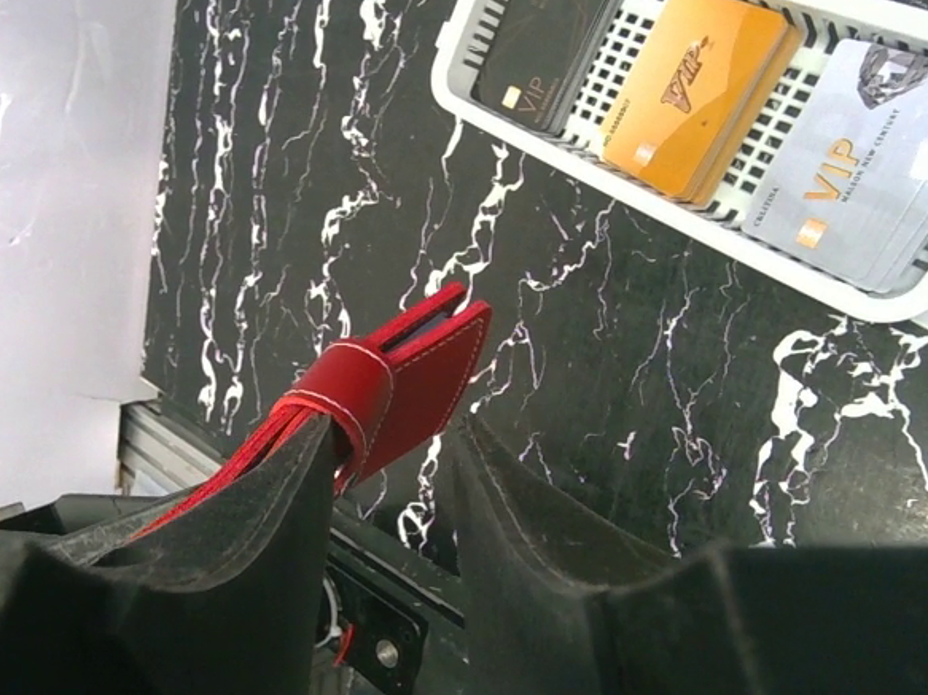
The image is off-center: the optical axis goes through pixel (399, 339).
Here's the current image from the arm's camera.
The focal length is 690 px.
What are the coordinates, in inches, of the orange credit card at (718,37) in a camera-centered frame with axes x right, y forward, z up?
5.7, 12.3, 5.4
